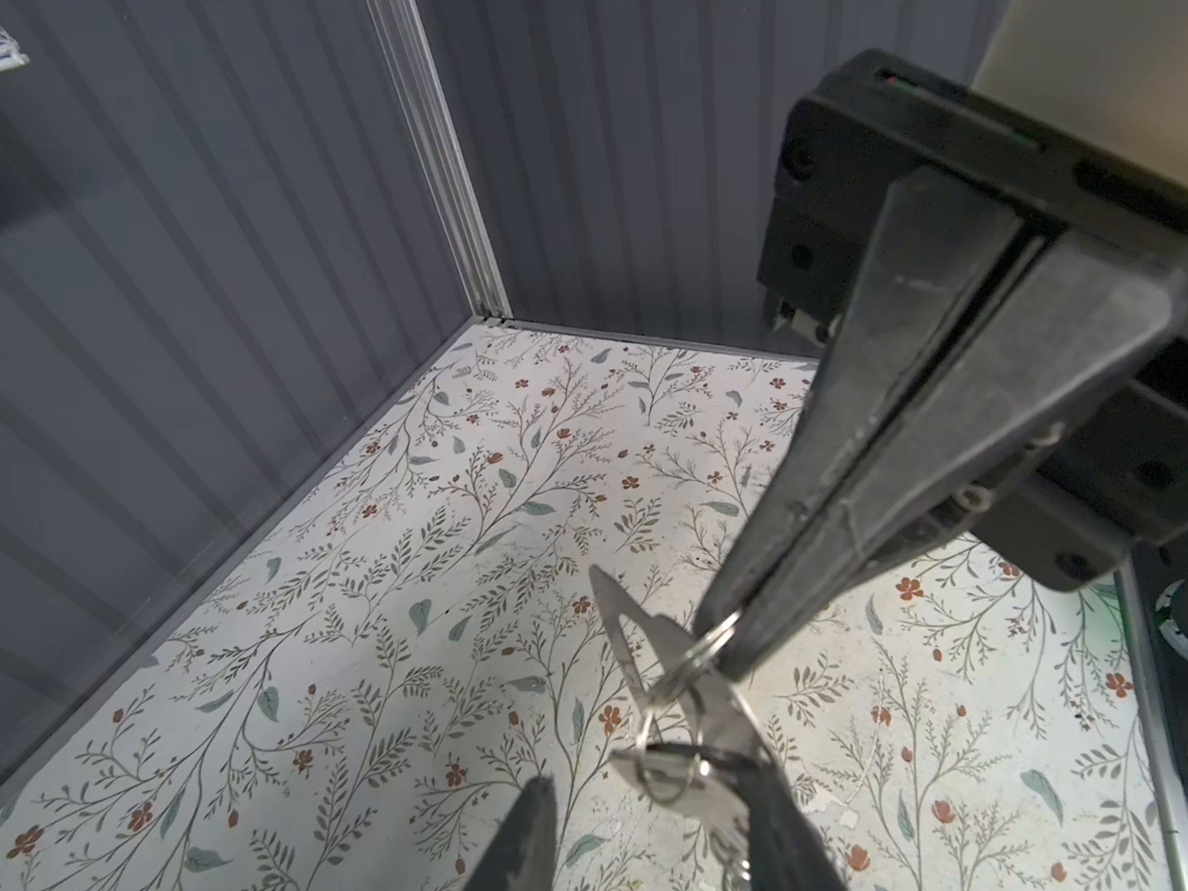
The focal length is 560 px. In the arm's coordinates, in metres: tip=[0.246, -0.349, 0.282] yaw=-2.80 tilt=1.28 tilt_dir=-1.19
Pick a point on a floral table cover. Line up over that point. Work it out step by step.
Floral table cover: at (252, 831)
Where the gripper would land: below the image
Offset right in the image ~ -0.293 m
Offset up in the image ~ 0.087 m
Image right, in the arm's axes = (cos(yaw), sin(yaw)) = (cos(-2.80), sin(-2.80)) = (-0.942, -0.335)
Image up, in the arm's axes = (-sin(yaw), cos(yaw)) = (0.335, -0.942)
Move = offset right * image right + offset up * image up = -0.293 * (-0.942, -0.335) + 0.087 * (0.335, -0.942) = (0.305, 0.016) m
Target = tip + move = (0.246, -0.349) + (0.305, 0.016) = (0.551, -0.333) m
Length of the move = sqrt(0.305**2 + 0.016**2) = 0.305 m
Lined up before moving (within 0.02 m)? 0.305 >= 0.02, so no
